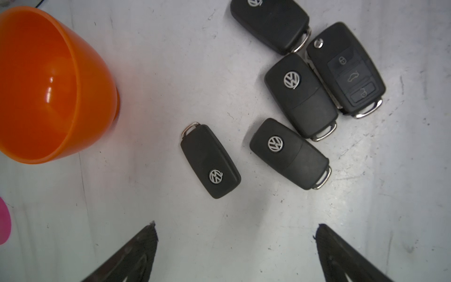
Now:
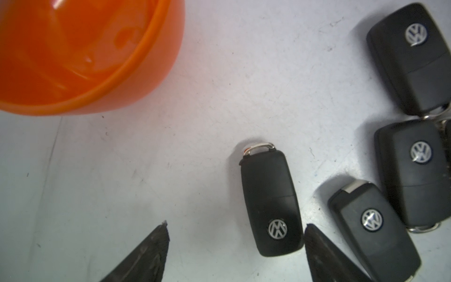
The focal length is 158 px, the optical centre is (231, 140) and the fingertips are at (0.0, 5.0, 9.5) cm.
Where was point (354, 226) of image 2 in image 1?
[265, 154]
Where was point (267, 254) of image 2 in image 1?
[217, 196]
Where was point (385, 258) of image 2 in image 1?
[297, 167]
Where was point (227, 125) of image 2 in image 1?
[169, 123]
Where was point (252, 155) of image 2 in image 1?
[187, 135]
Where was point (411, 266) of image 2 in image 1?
[322, 166]
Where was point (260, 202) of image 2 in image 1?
[199, 162]
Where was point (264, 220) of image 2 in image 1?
[205, 173]
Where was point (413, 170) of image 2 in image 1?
[291, 95]
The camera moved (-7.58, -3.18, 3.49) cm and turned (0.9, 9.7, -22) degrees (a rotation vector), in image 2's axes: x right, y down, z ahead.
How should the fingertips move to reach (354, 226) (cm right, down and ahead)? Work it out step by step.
Match in image 1: (265, 154)
Lens distortion: small
With the camera's turn undone = (265, 154) rotated by (-0.9, -9.7, 22) degrees = (230, 163)
Shift in x = 230 - 354 = -124 px
Pixels from centre = 230 - 231 = -1 px
Depth = (focal length · move right - pixels from centre · move ahead) / shift = (158 · (-7.58) - (-1) · 3.49) / (-124) = (-1197.64 - (-3.49)) / (-124) = -1194.15 / (-124) = 9.6 cm
Right of the camera ≈ 7.4 cm
Down from the camera ≈ 4.9 cm
From the fingertips = (right, down, depth) - fingertips = (7.4, 4.9, 9.6) - (0.0, 5.0, 9.5) = (7.4, -0.1, 0.1) cm
Between the fingers? no
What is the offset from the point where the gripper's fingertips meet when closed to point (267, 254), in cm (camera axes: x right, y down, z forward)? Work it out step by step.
Match in image 1: (217, 196)
Lens distortion: small
With the camera's turn undone = (217, 196) rotated by (-0.9, -9.7, 22) degrees = (168, 186)
Shift in x = 168 - 267 = -99 px
Pixels from centre = 168 - 231 = -63 px
Depth = (focal length · move right - pixels from centre · move ahead) / shift = (158 · (-7.58) - (-63) · 3.49) / (-99) = (-1197.64 - (-219.87)) / (-99) = -977.77 / (-99) = 9.9 cm
Right of the camera ≈ 2.2 cm
Down from the camera ≈ 6.7 cm
From the fingertips = (right, down, depth) - fingertips = (2.2, 6.7, 9.9) - (0.0, 5.0, 9.5) = (2.2, 1.7, 0.4) cm
Between the fingers? maybe
